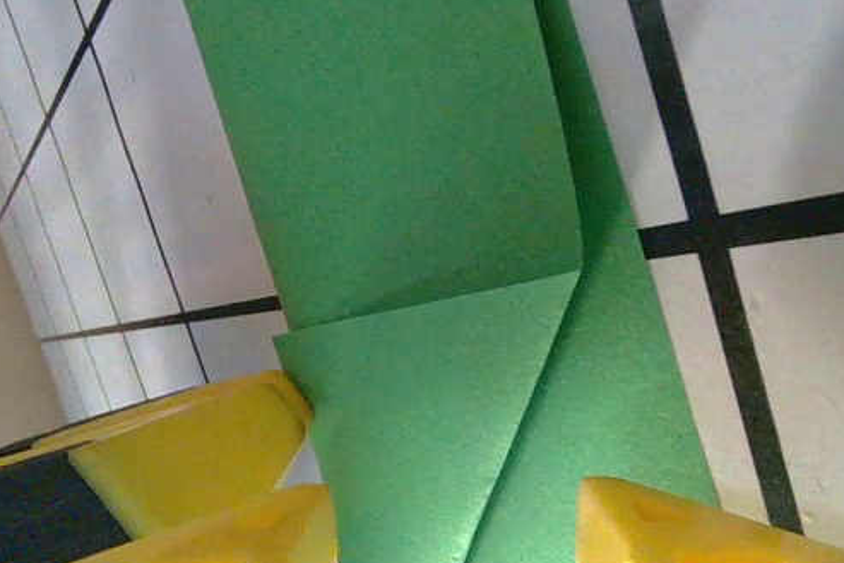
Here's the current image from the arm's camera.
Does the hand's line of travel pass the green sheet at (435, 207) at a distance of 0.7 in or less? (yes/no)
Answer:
No.
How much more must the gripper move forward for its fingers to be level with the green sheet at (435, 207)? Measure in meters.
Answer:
Approximately 0.037 m.
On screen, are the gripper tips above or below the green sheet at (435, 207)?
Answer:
Below.
